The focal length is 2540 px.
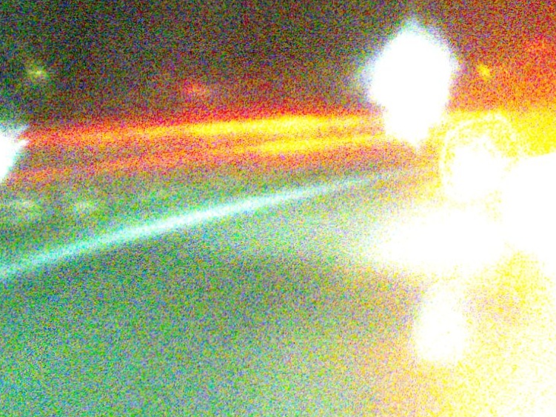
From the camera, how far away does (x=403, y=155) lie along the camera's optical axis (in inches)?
2440

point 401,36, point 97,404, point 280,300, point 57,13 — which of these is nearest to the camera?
point 97,404

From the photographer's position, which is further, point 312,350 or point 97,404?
point 312,350

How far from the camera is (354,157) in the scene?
62.0 meters

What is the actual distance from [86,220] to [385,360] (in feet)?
41.2

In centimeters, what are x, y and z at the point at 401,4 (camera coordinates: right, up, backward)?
(302, 495, -6193)

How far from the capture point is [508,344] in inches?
619

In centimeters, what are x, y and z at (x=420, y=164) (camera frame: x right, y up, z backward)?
(349, 108, -6202)

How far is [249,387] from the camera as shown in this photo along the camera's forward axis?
13555mm

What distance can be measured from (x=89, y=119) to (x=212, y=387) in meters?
35.9

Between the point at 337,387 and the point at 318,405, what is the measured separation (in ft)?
1.99

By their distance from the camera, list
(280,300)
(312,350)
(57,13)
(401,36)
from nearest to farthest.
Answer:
(312,350) → (280,300) → (57,13) → (401,36)

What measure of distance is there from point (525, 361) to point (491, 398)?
175cm

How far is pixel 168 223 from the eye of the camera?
96.8 feet

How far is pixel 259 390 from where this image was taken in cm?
1325

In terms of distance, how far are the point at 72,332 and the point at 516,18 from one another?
46248 millimetres

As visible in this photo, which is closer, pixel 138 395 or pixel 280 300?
pixel 138 395

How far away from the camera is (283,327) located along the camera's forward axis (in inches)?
645

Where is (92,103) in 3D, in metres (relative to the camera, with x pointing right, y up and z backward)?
(-3.59, 2.01, -48.95)

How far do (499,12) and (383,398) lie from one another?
49373 millimetres

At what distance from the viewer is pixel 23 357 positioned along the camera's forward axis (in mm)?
14808

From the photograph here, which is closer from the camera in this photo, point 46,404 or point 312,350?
point 46,404

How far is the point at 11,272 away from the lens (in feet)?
71.6
